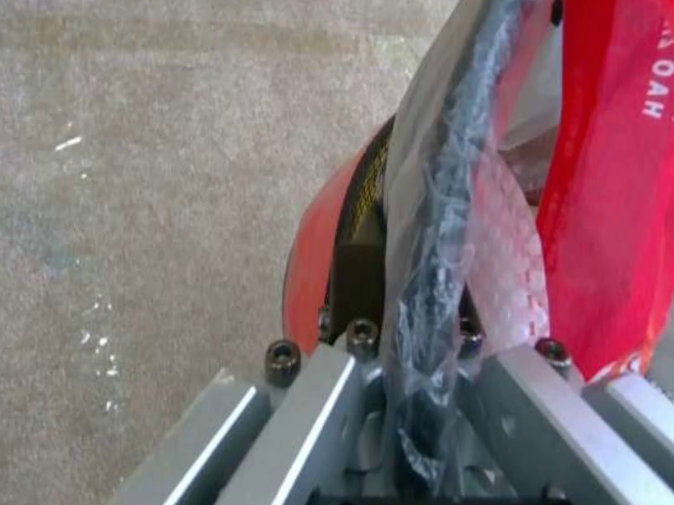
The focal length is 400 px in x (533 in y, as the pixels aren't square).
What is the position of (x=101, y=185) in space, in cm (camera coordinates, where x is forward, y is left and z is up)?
(43.7, 25.4, 5.4)

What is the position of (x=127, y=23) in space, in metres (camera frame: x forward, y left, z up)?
(0.512, 0.268, 0.221)

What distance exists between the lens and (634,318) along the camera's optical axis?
101 millimetres

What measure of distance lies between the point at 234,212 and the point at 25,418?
9.66 inches

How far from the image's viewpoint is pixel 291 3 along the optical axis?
651 millimetres

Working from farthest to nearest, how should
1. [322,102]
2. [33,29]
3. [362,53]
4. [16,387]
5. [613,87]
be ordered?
[362,53]
[322,102]
[33,29]
[16,387]
[613,87]

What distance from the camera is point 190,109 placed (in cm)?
51.1

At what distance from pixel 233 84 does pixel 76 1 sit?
19.5 centimetres

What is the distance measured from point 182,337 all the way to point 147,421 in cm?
6.8

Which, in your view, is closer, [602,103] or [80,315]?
[602,103]

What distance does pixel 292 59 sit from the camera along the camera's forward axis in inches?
24.12

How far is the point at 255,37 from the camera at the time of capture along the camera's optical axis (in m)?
0.595

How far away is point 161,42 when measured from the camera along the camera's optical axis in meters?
0.524

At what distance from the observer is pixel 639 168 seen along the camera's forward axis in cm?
9.0

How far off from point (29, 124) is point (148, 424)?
270 millimetres

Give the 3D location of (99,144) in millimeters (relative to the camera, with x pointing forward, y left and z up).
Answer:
(451, 264, 90)

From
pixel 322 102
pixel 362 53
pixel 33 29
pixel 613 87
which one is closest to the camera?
pixel 613 87

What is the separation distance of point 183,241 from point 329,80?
31.0 centimetres

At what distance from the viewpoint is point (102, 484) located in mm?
357

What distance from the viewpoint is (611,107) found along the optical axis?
8.8cm

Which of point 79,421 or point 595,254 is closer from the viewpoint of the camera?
point 595,254

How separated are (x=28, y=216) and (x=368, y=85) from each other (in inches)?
19.15

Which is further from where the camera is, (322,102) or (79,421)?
(322,102)
